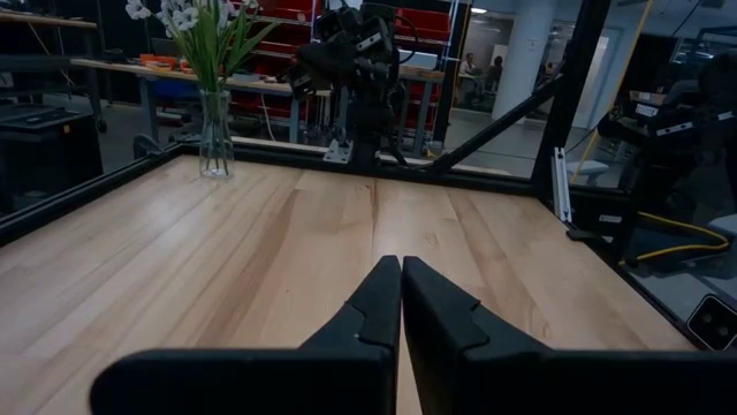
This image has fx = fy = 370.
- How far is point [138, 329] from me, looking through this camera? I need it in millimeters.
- 306 mm
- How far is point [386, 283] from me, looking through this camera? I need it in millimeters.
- 86 mm
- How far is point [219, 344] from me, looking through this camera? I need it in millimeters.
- 304 mm
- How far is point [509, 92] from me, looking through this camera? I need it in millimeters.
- 4822 mm
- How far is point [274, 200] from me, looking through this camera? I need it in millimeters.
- 589 mm
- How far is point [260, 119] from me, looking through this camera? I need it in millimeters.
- 3592 mm
